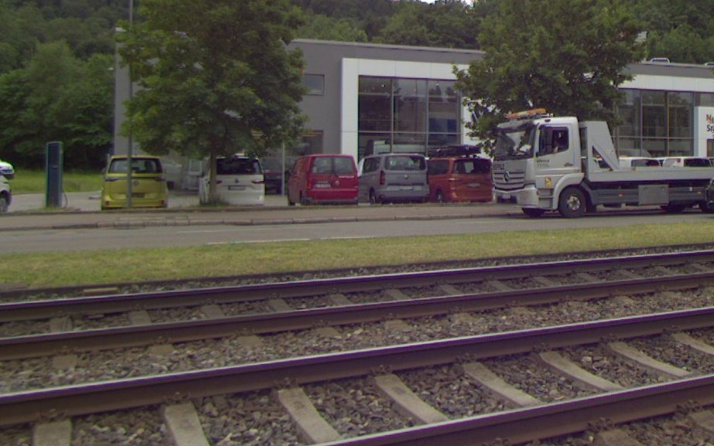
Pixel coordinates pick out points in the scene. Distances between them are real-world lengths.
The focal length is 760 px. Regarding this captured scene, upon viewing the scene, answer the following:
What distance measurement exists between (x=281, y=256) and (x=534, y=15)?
18.6m

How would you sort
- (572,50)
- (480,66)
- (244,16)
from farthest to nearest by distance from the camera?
(480,66) > (572,50) > (244,16)

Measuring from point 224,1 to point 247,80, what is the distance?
210 centimetres

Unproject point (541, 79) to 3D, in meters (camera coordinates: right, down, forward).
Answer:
(5.75, -4.28, 22.94)

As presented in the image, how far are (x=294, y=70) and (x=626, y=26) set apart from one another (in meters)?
10.7

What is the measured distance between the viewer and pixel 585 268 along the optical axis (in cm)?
925

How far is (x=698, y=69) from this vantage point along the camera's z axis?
4160 centimetres

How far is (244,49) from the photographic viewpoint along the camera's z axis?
21.2m

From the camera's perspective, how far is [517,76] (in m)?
23.3

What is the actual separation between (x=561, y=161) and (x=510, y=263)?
10.5 m

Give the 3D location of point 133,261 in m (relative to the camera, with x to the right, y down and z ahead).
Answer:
(-2.42, 0.38, 8.86)

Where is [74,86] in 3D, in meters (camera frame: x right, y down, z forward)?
(-27.52, -13.06, 78.30)

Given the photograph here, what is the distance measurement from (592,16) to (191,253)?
1825 cm

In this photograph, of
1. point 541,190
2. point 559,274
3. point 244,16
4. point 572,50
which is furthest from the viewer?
point 572,50

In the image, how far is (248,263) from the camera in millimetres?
8922

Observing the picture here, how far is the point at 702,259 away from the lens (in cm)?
988

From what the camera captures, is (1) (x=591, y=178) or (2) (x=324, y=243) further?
(1) (x=591, y=178)

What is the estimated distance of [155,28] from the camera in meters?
22.1

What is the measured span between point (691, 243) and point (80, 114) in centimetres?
7624

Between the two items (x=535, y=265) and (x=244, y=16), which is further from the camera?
(x=244, y=16)

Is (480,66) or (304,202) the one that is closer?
(304,202)

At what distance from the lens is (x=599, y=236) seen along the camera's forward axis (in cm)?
1108

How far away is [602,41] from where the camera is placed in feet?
76.1
